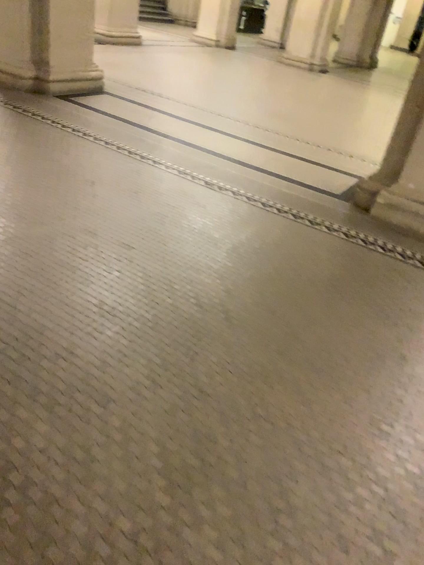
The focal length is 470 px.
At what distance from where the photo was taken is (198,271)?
236cm

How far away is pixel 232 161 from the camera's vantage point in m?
3.99

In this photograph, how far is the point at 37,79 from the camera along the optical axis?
4922 millimetres

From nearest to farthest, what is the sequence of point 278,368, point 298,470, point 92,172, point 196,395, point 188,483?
point 188,483, point 298,470, point 196,395, point 278,368, point 92,172

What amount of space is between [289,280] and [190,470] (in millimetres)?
1288

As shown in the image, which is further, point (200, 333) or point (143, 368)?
point (200, 333)

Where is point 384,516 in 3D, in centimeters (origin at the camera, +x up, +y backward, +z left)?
(-70, -137, -50)

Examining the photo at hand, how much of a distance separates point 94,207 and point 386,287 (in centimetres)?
173

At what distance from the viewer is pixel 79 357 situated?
1703 mm

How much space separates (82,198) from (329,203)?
5.95 feet

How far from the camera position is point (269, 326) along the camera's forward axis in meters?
2.07

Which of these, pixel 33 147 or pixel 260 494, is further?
pixel 33 147

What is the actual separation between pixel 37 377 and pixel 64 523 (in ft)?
1.76

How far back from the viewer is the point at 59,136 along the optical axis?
12.5 feet

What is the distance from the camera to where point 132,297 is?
2.08 m

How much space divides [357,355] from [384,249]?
1228 mm

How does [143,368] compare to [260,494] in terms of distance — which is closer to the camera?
[260,494]

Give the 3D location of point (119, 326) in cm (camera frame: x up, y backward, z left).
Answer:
(-20, -190, 37)

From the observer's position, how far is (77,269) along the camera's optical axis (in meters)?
2.19

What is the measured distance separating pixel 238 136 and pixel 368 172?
4.30 feet

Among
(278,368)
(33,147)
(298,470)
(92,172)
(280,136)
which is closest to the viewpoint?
(298,470)

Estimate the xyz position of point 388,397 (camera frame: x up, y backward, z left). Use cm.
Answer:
(-47, -181, -69)

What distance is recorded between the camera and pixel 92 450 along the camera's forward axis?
138 cm
